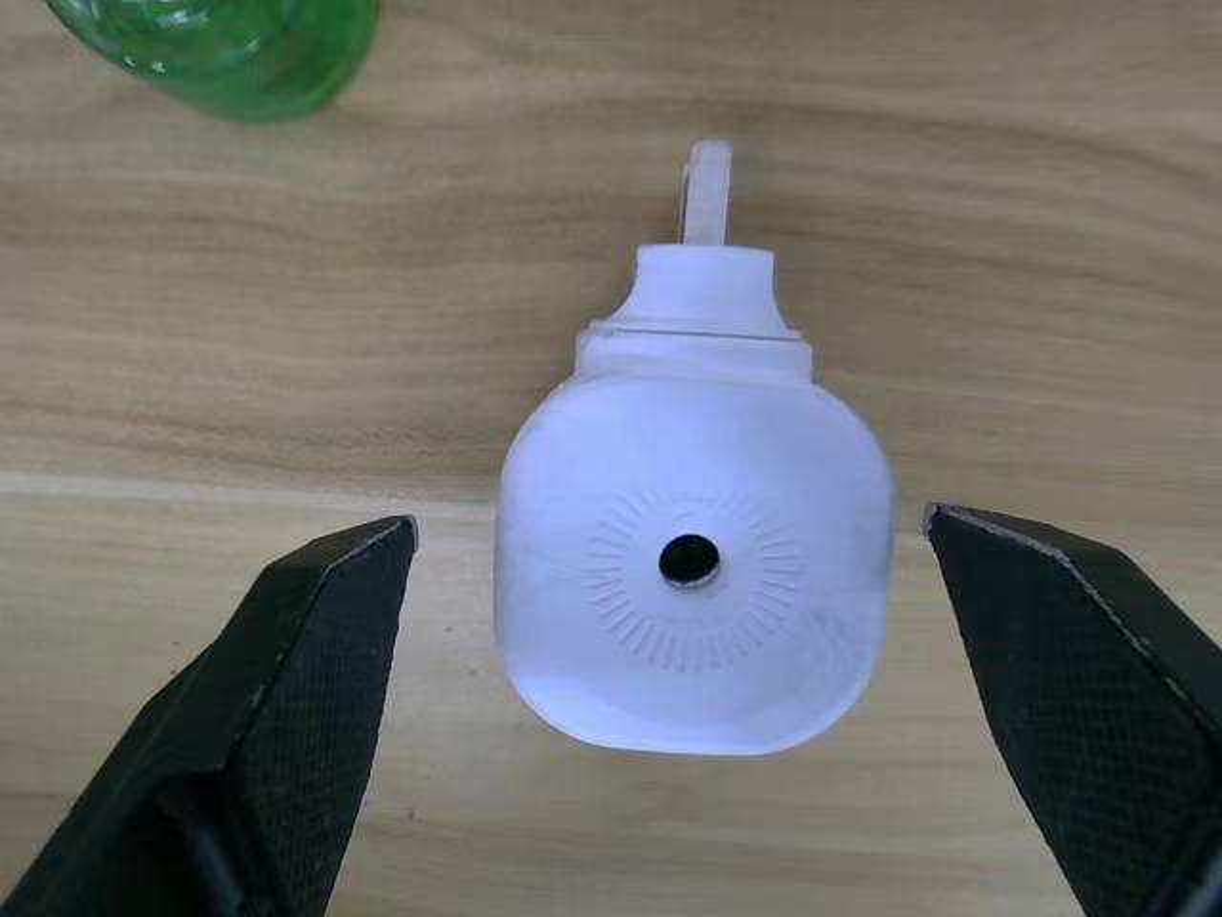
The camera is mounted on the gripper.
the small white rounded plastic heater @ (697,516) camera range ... 9cm
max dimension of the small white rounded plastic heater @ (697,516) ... 9cm
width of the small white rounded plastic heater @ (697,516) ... 4cm
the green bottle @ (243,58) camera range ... 10cm
